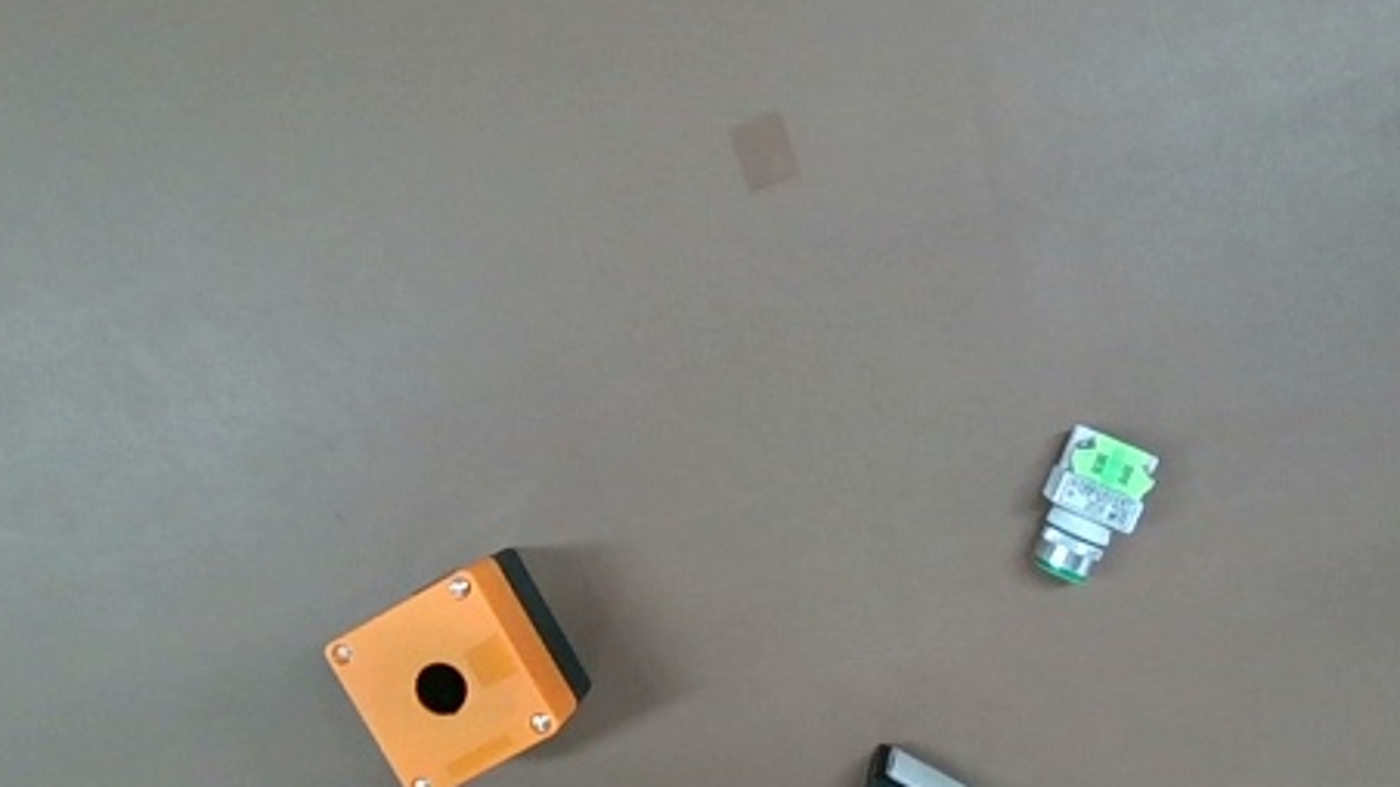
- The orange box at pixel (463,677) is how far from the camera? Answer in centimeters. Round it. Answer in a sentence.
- In camera coordinates, the orange box at pixel (463,677) has a depth of 50 cm.
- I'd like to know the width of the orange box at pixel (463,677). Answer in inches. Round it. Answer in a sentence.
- From the image, the width of the orange box at pixel (463,677) is estimated at 3 in.
